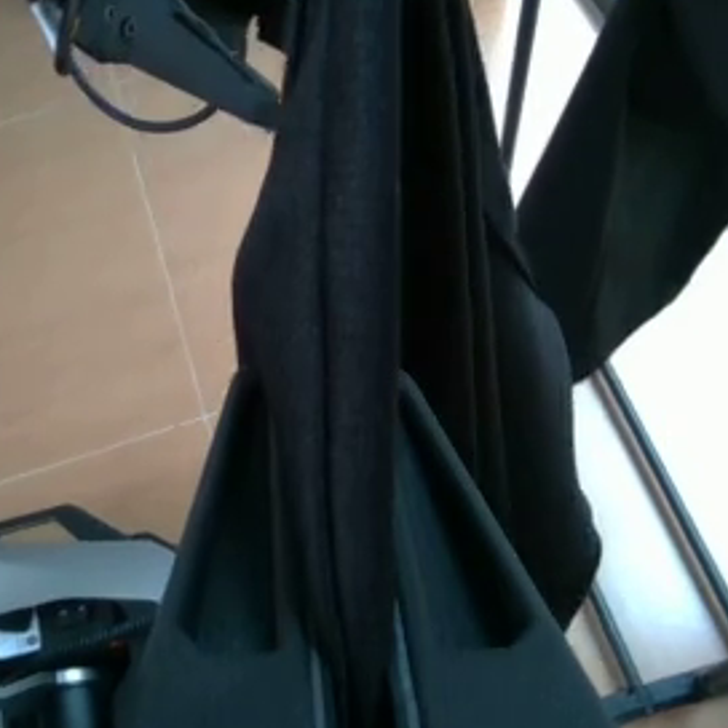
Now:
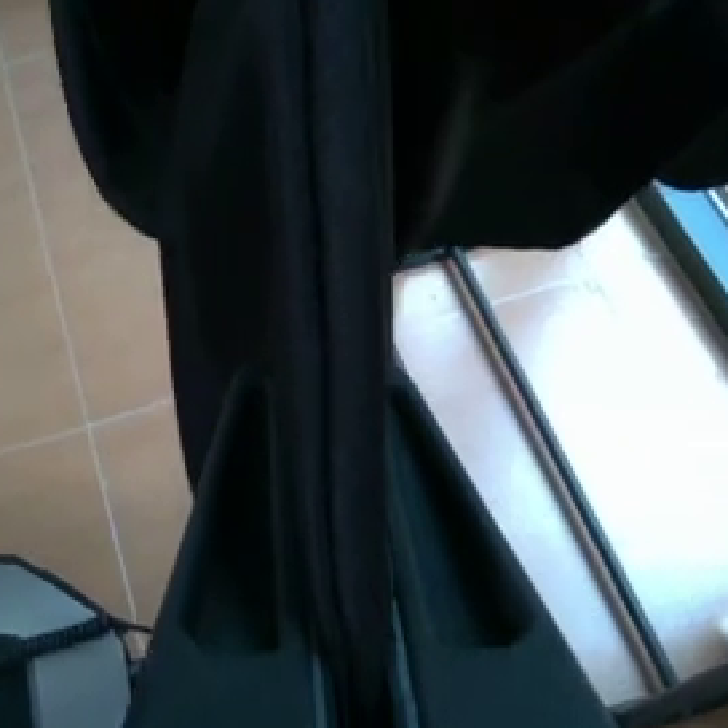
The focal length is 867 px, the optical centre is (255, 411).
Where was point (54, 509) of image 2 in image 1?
[178, 492]
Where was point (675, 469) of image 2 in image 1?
out of view
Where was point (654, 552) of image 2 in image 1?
out of view
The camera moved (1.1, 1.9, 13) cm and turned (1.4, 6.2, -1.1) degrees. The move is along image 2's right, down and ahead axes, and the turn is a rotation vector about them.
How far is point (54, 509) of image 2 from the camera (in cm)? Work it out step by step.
Same point in image 1: (178, 492)
Lens distortion: small
With the camera's turn undone = (178, 492) rotated by (-1.4, -6.2, 1.1) degrees = (80, 512)
Disparity in x = 80 - 54 = 26 px
Pixels from centre = 80 - 255 = -175 px
Depth = (focal length × move right - pixels from centre × move ahead) / disparity = (867 × 1.1 - (-175) × 13) / 26 = (953.7 - (-2275)) / 26 = 3228.7 / 26 = 124.2 cm
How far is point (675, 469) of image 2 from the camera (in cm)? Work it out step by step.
Same point in image 1: out of view, so can't triangulate
Estimated depth ≈ 121.5 cm
